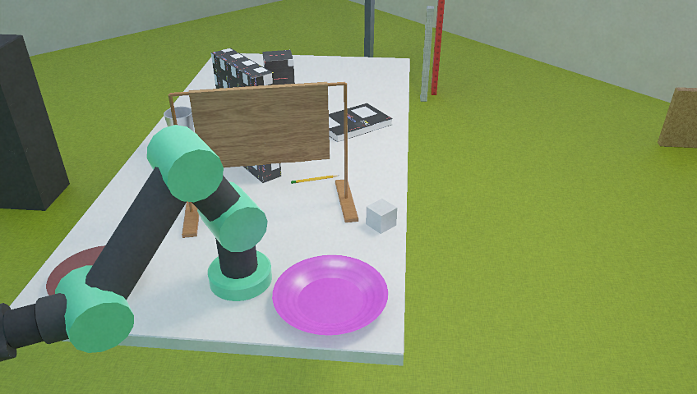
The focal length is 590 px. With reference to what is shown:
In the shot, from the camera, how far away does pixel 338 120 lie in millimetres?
1620

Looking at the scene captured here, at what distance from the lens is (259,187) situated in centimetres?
137.2

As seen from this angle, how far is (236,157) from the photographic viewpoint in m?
1.204

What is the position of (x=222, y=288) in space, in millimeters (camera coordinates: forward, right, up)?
(1041, -224, -163)

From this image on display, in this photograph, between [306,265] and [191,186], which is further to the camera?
[306,265]

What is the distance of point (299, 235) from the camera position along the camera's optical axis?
3.993ft

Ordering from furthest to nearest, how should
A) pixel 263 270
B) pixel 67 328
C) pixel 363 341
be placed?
pixel 263 270
pixel 363 341
pixel 67 328

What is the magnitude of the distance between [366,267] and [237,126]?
1.250 feet

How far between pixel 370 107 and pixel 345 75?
0.306 m

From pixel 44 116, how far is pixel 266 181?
1.395 m

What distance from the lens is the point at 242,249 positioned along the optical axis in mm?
1005

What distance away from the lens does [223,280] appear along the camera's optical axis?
1052 mm

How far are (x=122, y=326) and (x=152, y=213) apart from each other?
0.170m

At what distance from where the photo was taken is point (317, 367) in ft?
5.561

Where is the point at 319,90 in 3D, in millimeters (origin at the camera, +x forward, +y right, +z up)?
(1155, -58, 210)

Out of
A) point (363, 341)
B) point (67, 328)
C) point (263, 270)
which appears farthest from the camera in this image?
point (263, 270)

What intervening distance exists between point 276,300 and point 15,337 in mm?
399

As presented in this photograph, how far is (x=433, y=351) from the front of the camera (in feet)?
5.714

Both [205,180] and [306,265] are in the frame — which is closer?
[205,180]

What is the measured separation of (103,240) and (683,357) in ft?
5.321

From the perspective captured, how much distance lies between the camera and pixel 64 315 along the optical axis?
2.718 feet

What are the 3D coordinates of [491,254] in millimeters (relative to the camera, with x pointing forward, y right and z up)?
(2116, 516, -209)
